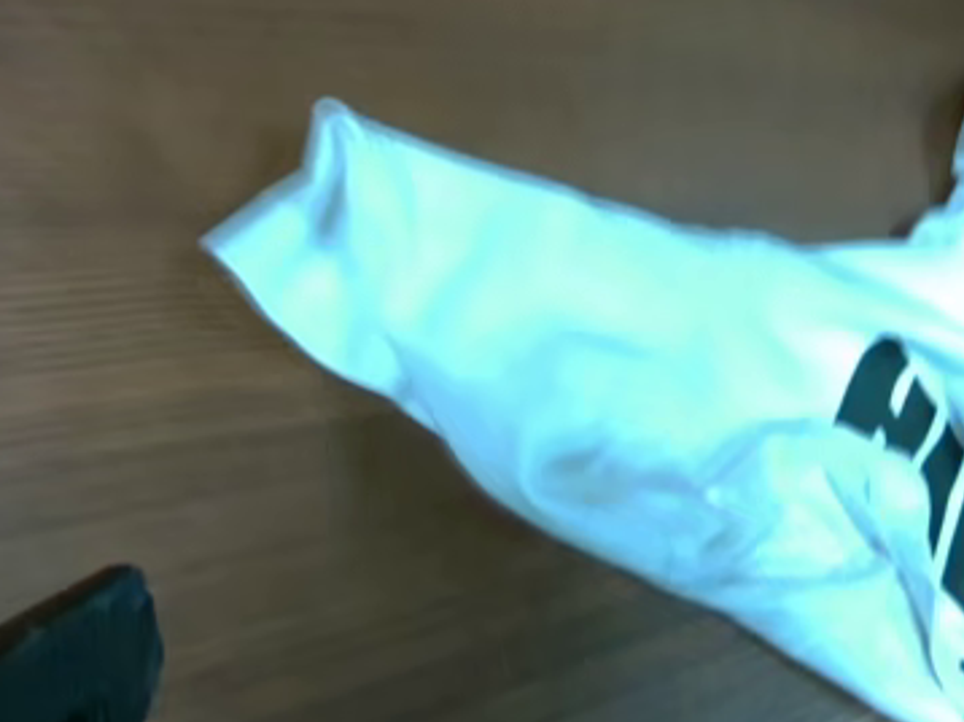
1. How much left-right adjustment before the fingers are lined up with the cloth seen at [623, 351], in inches? Answer in JSON. Count right as positive.
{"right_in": 0.5}
2. How far does the hand have to reach forward to get level with the cloth seen at [623, 351], in inches? Answer in JSON.
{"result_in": 6.2}
